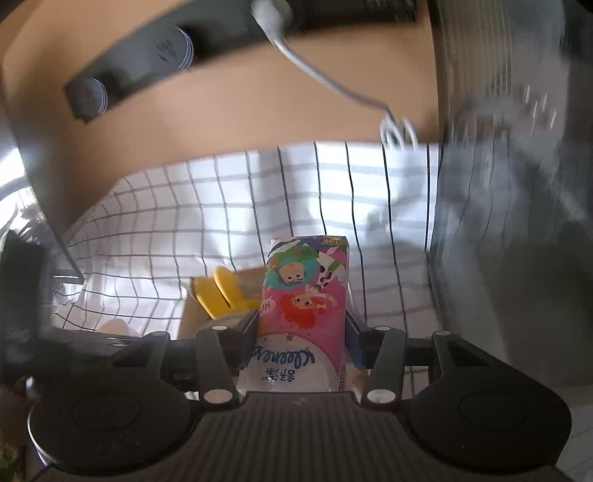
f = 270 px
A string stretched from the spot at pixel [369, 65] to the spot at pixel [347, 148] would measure 10 cm.
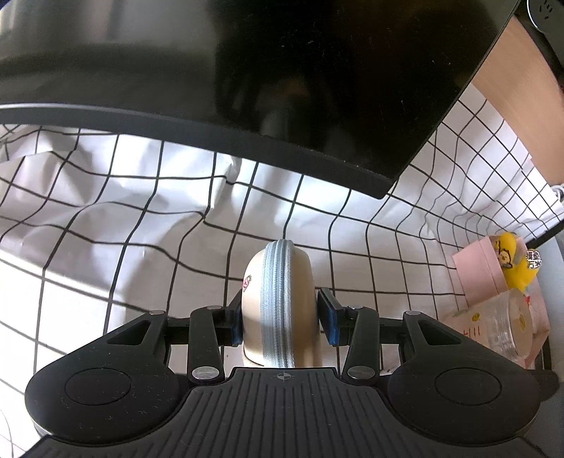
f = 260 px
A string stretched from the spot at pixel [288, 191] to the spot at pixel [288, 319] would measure 14 cm.
